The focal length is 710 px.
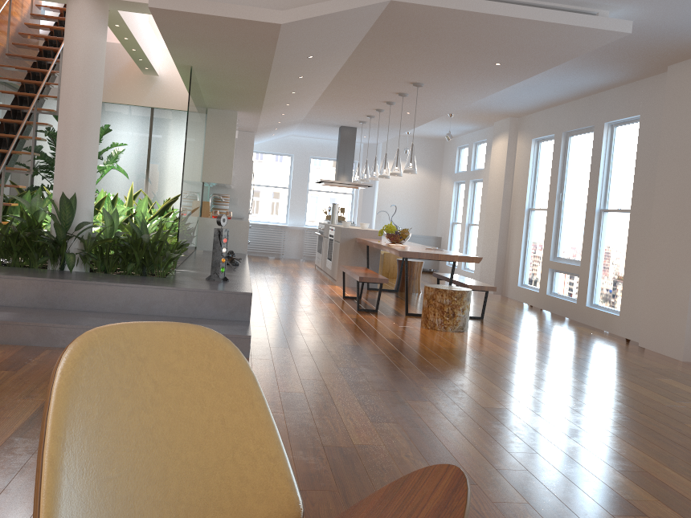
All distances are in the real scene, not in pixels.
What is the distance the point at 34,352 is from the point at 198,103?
157 inches

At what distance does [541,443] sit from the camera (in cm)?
347

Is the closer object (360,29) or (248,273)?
(360,29)

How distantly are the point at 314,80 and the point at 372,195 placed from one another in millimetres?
7266

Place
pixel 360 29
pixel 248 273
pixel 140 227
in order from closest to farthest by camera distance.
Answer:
pixel 360 29 → pixel 140 227 → pixel 248 273

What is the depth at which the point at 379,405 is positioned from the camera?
3.90 metres

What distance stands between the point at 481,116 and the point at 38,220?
276 inches

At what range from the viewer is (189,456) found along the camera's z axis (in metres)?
1.56

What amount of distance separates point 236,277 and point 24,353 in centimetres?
229

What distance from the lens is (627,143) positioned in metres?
7.84

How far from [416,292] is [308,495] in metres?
7.55

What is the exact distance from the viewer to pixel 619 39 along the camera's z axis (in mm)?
5993

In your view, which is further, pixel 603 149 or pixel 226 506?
pixel 603 149

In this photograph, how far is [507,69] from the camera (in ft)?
22.0

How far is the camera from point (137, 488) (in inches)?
58.0

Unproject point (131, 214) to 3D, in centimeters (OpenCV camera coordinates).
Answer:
(-193, -40, 644)

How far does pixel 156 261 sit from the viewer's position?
5849mm

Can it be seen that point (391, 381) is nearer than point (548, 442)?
No

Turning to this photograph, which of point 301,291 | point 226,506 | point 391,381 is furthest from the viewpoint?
point 301,291

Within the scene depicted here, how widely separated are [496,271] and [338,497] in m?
8.62

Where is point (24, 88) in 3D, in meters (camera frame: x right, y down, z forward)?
(-3.54, -1.88, 7.85)

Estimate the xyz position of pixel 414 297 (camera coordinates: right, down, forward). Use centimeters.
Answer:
(91, 51, 947)

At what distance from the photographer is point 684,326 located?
6245 millimetres
